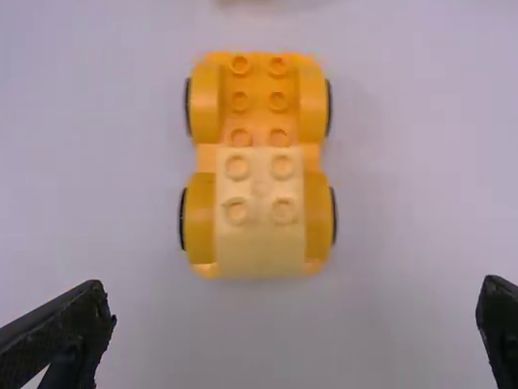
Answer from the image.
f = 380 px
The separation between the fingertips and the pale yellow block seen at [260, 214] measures 4.4 cm.
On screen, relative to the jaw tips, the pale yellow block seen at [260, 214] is higher.
